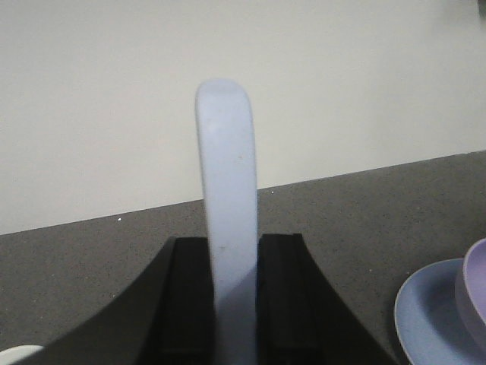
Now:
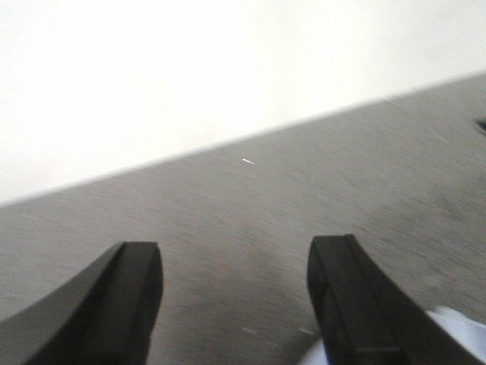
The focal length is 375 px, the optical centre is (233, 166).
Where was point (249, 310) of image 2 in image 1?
[369, 255]
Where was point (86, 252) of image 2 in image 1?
hidden
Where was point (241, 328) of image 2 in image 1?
[365, 263]
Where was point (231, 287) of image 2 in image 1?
[353, 243]
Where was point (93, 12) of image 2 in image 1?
[273, 68]
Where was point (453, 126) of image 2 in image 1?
out of view
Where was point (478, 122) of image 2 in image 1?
out of view
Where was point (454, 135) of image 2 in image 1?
out of view
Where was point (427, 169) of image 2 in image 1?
out of view
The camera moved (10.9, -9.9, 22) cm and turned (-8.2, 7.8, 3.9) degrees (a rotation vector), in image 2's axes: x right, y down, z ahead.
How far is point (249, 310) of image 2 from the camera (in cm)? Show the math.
In image 1: (369, 255)
Lens distortion: small
Corrected for the turn = (369, 255) rotated by (8.2, -7.8, -3.9) degrees = (315, 190)
Shift in y = 190 − 310 = -120 px
Pixels from centre = 190 − 166 = 24 px
Depth = (focal length × move down − pixels from centre × move ahead) / shift = (375 × (-9.9) − 24 × 22) / (-120) = (-3712.5 − 528) / (-120) = -4240.5 / (-120) = 35.3 cm
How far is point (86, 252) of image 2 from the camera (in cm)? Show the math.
In image 1: hidden, so can't triangulate
Depth by eye ≈ 43.5 cm
